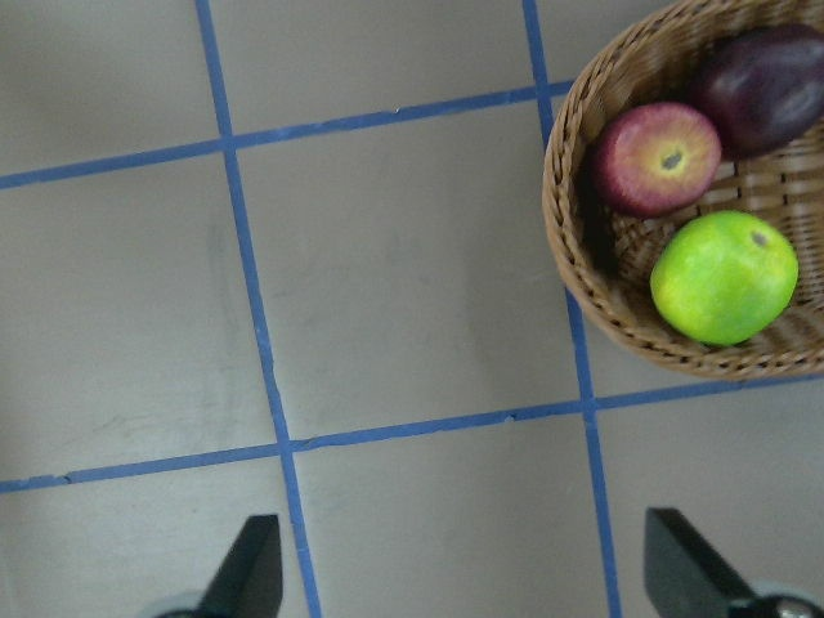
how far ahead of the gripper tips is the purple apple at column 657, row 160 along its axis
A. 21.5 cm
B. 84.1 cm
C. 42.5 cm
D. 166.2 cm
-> A
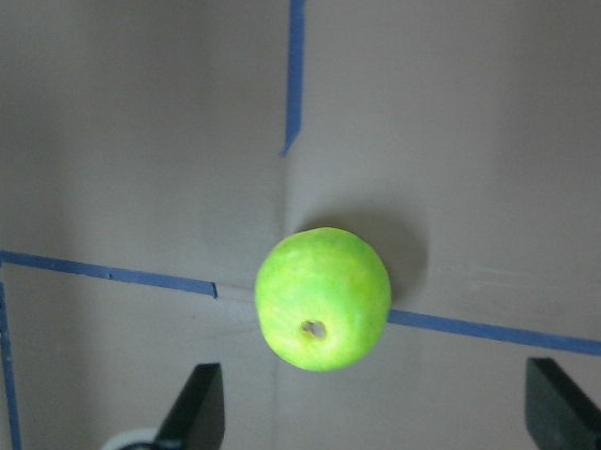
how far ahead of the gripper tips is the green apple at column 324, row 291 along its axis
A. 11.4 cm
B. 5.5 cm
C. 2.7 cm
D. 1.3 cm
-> A
